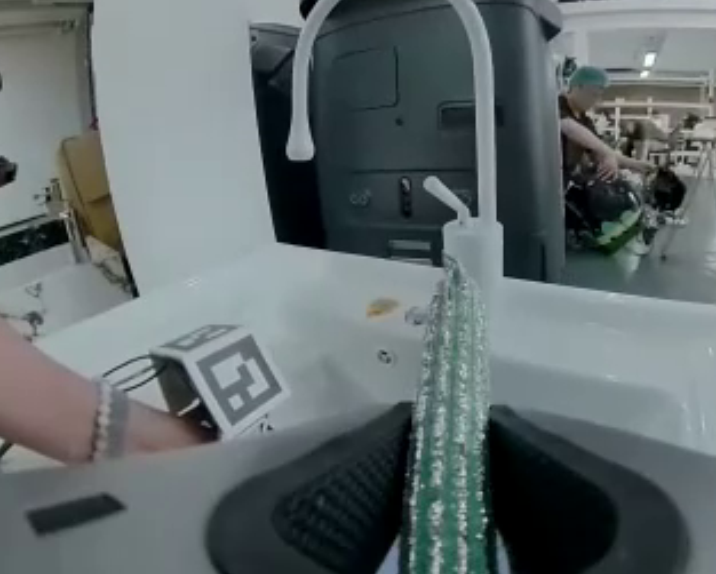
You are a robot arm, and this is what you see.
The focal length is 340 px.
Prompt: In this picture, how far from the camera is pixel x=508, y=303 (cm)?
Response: 34.9 cm

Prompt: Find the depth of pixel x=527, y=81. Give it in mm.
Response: 506 mm

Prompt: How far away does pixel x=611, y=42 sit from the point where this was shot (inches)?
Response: 139.8 in

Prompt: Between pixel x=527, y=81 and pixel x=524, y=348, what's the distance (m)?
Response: 0.508 m

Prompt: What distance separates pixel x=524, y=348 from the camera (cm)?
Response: 29.7 cm

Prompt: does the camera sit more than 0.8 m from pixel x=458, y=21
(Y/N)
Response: N

